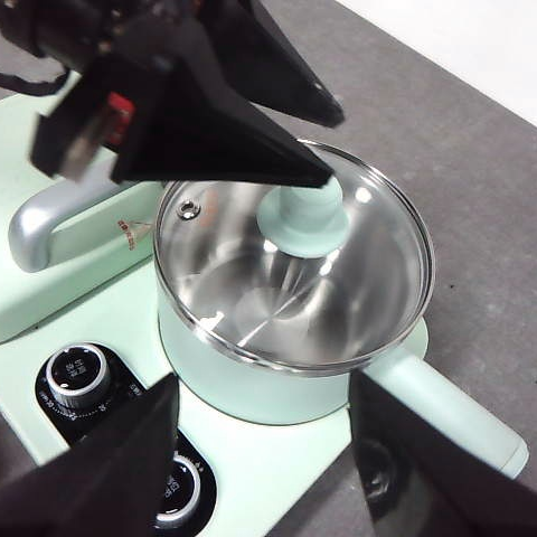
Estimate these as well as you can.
Give the two-axis move, ignoring depth, that centers the gripper on the chrome handle near (64, 200). Give it in cm. Reply in plain English.
Answer: In its own frame, the gripper should go toward the chrome handle near (64, 200) by 12 centimetres left and 0 centimetres up.
After a 9 centimetres push forward along its pointing axis, is the end effector still shy of the chrome handle near (64, 200)?
Answer: Yes
